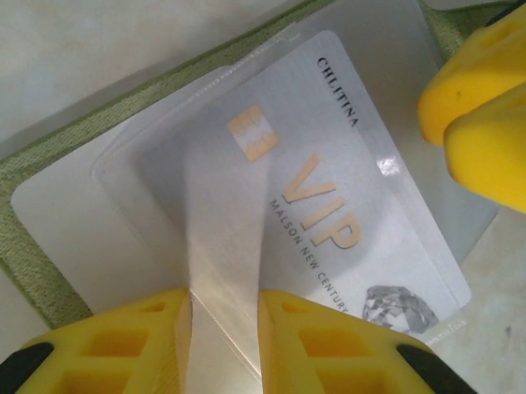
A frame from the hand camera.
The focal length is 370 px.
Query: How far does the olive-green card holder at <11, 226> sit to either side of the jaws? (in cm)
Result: Approximately 4.7 centimeters left.
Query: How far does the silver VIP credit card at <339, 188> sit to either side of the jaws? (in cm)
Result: Approximately 3.1 centimeters right.
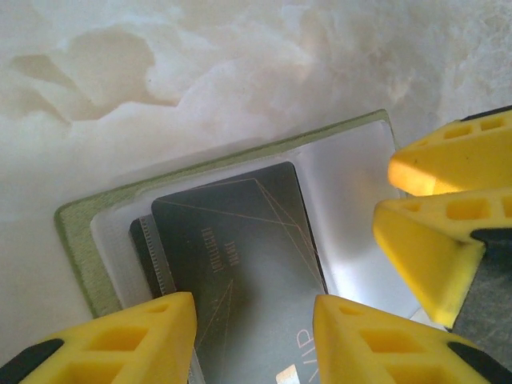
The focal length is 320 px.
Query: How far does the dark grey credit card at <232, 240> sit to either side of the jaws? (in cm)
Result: Approximately 0.8 centimeters left.
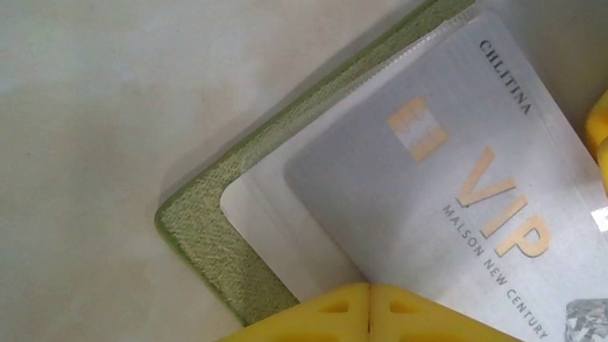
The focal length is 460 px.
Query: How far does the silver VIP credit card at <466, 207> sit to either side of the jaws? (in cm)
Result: Approximately 2.1 centimeters right.
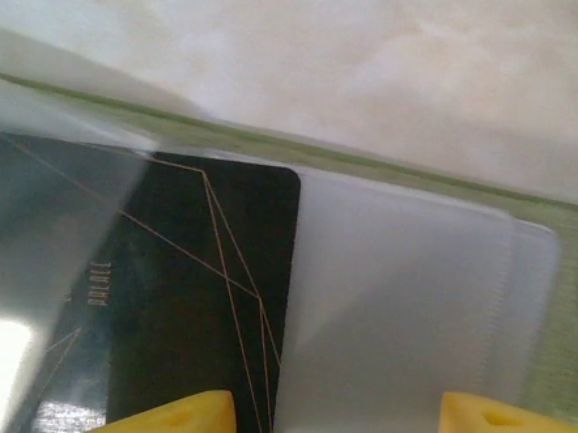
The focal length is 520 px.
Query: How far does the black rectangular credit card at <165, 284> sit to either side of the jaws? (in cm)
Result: Approximately 3.4 centimeters left.
